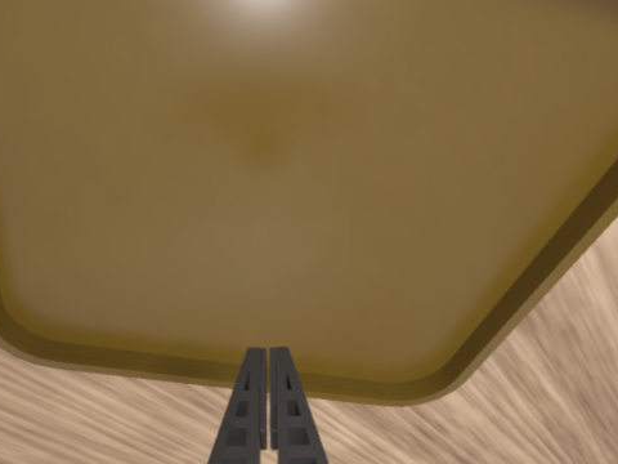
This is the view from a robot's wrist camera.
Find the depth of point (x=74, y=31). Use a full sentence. Point (x=74, y=31) lies at roughly 127 mm from the camera.
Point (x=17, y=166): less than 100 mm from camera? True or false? false
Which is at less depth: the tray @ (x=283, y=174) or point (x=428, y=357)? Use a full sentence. Out of the tray @ (x=283, y=174) and point (x=428, y=357), closest to the camera is the tray @ (x=283, y=174).
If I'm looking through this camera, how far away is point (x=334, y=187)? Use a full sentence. The z-distance from the camera to point (x=334, y=187) is 173 mm.
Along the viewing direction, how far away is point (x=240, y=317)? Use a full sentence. Point (x=240, y=317) appears at a camera distance of 217 mm.
